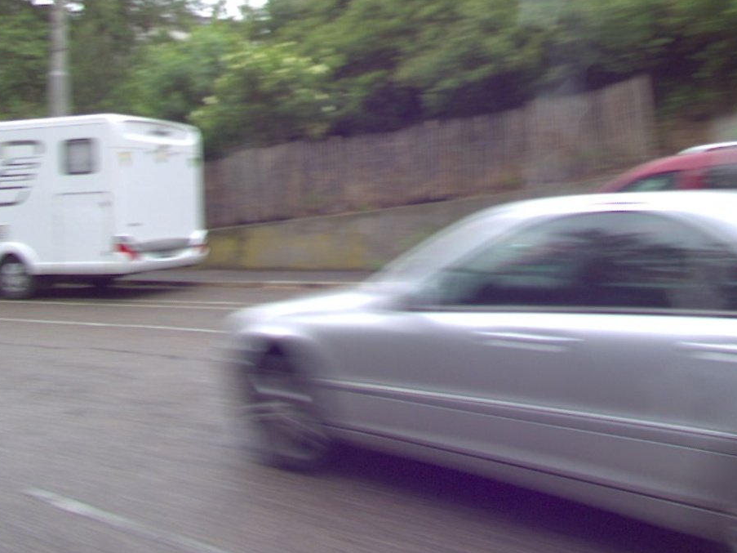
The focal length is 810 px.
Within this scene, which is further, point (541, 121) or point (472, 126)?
point (472, 126)

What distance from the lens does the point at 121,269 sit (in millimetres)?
12228

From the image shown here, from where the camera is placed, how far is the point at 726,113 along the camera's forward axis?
1360 cm

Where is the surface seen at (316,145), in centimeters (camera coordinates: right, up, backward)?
(-128, 310, -1969)

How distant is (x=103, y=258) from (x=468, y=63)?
7514 mm

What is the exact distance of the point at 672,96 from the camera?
15.4m

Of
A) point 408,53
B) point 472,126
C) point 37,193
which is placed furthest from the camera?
point 472,126

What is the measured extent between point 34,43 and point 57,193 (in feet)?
89.2

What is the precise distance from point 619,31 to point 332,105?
6.20 metres

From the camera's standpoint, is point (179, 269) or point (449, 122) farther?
point (449, 122)

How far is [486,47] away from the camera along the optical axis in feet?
48.4

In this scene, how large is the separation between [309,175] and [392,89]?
13.2ft

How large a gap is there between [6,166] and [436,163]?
24.5ft

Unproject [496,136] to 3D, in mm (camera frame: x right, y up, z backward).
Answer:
(2548, 2702, -15905)

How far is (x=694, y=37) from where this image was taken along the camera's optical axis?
43.7 feet

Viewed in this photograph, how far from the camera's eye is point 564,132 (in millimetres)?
14176

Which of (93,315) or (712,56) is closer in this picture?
(93,315)

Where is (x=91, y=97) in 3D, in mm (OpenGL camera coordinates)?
(-8638, 5420, -25236)

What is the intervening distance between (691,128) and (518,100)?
314 cm

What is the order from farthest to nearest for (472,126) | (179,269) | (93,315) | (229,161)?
(229,161) > (472,126) > (179,269) > (93,315)

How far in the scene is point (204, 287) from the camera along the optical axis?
48.1 ft

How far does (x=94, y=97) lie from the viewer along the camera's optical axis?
2390 centimetres

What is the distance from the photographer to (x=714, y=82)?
13598 mm
